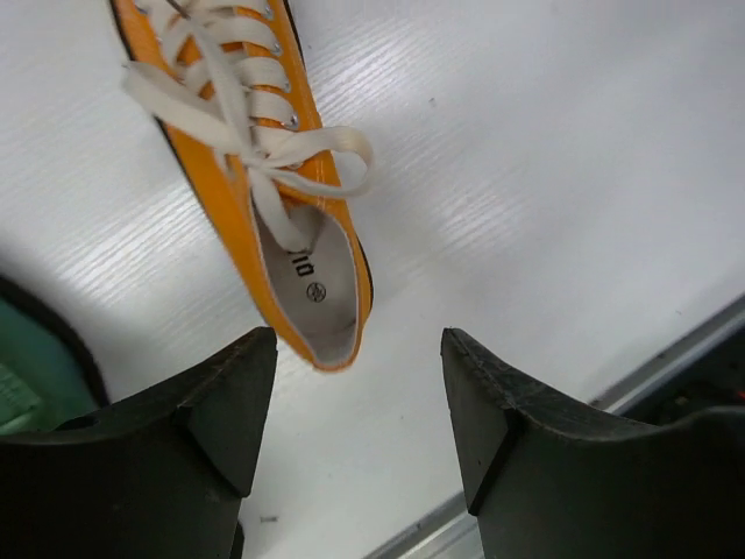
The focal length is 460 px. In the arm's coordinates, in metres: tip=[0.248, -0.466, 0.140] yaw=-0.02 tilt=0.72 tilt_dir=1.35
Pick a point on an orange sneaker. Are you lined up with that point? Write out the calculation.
Orange sneaker: at (215, 69)
Spot straight below the gripper: (338, 290)
Error right in the image ≈ -0.048 m
Error up in the image ≈ 0.095 m
Image right, in the arm's axes = (cos(yaw), sin(yaw)) = (cos(-0.02), sin(-0.02)) = (1.000, -0.020)
Image up, in the arm's axes = (-sin(yaw), cos(yaw)) = (0.020, 1.000)
Move = error right × image right + error up × image up = -0.048 × (1.000, -0.020) + 0.095 × (0.020, 1.000) = (-0.046, 0.096) m
Goal = tip + move = (0.248, -0.466) + (-0.046, 0.096) = (0.202, -0.370) m
Distance to move = √((-0.046)² + 0.096²) = 0.106 m
Lined up (within 0.02 m)? 0.106 ≥ 0.02, so no
